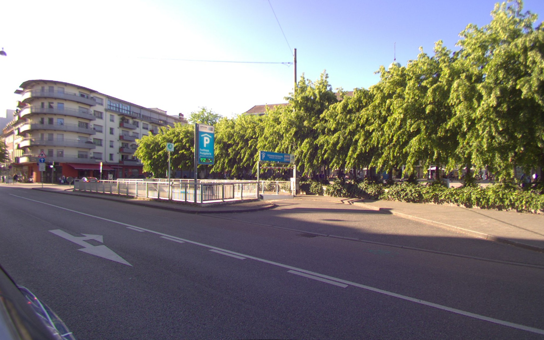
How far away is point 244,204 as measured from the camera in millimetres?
14351

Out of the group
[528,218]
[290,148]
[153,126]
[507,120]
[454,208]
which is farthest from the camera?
[153,126]

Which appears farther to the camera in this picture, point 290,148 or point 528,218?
point 290,148

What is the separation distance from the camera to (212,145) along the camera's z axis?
48.7 ft

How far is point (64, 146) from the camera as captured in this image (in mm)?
51462

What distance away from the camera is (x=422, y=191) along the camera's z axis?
1386cm

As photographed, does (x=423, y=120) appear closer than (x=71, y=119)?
Yes

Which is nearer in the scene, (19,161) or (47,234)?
(47,234)

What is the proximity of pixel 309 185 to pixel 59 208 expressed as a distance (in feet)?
48.9

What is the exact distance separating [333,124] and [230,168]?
46.4 ft

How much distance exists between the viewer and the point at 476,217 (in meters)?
9.75

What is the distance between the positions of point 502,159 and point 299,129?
11.4m

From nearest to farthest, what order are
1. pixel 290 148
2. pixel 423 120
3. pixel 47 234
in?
pixel 47 234 < pixel 423 120 < pixel 290 148

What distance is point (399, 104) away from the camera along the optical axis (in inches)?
522

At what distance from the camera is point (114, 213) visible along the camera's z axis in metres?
12.0

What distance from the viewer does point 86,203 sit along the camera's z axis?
52.8 feet

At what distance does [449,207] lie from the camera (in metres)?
12.2

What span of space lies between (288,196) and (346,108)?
22.4 feet

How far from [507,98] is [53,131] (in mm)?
62084

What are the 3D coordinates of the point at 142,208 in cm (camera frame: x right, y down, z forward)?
(-640, 195, 1451)

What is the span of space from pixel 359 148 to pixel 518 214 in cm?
733

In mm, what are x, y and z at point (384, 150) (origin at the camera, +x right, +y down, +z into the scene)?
(6090, -951, 14808)

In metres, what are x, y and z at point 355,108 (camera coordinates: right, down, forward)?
(5.11, -3.44, 16.45)
